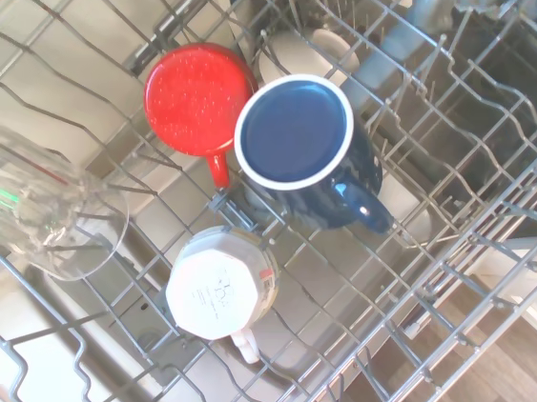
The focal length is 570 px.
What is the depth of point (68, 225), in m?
0.43
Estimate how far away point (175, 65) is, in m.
0.41
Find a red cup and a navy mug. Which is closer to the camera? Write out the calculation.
Red cup: pixel (196, 98), depth ≈ 41.6 cm
Navy mug: pixel (306, 149), depth ≈ 37.8 cm
Compare the depths: 37.8 < 41.6
Closer: navy mug
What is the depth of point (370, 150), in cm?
42.1
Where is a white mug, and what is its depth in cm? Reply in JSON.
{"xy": [221, 282], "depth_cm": 37.6}
